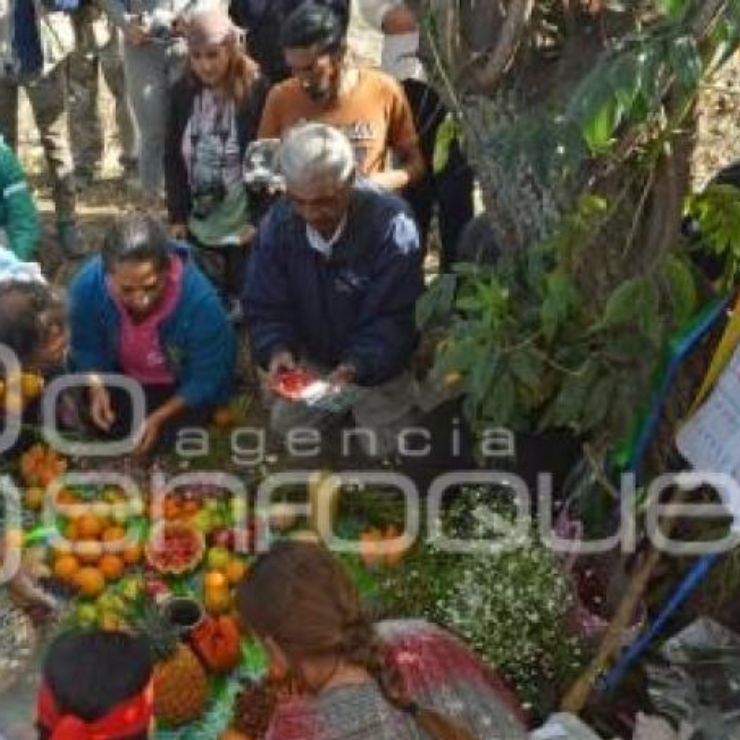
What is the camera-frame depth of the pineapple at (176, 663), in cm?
379.1
